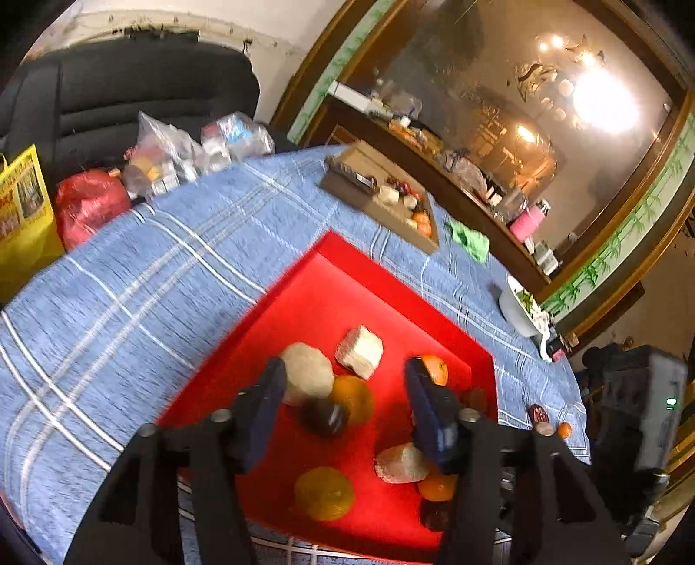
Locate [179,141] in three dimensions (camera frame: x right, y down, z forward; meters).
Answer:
(-0.456, -0.410, 0.534)

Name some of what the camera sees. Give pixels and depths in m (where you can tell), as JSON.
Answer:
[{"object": "small orange", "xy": [564, 430]}, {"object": "red tray", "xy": [382, 291], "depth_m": 0.270}, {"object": "cardboard box", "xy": [381, 208], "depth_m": 0.356}, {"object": "dark round fruit", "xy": [323, 416], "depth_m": 0.136}]

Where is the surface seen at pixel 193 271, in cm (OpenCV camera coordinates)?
(-11.1, -1.5, 17.0)

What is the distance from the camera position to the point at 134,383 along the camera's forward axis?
106 mm

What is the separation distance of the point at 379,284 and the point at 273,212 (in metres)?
0.136

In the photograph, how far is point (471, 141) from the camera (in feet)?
2.957

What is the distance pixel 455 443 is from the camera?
0.223ft

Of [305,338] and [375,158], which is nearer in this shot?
[305,338]

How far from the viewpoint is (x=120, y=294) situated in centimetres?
12.2

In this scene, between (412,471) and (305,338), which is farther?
(305,338)

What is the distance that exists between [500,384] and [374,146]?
92.8cm

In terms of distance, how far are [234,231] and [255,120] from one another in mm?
1422

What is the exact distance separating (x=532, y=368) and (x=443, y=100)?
1.090m

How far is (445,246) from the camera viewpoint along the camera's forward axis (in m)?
0.517

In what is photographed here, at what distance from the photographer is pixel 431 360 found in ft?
0.703

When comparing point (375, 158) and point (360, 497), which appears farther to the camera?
point (375, 158)

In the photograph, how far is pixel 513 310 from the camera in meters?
0.443

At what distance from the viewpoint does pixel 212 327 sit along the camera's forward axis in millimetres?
162
